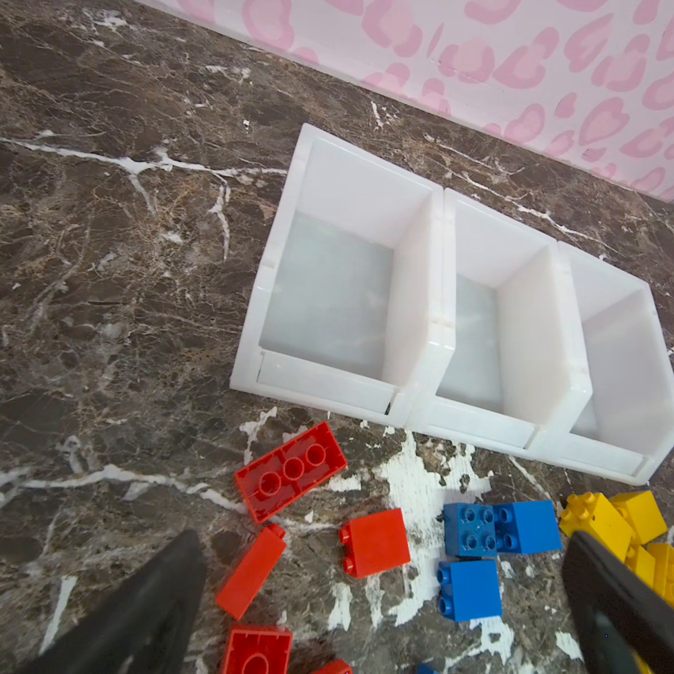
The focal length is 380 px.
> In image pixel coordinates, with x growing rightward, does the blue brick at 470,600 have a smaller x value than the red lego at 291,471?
no
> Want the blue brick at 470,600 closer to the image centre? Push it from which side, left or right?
right
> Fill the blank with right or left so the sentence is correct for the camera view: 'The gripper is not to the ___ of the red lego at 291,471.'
left
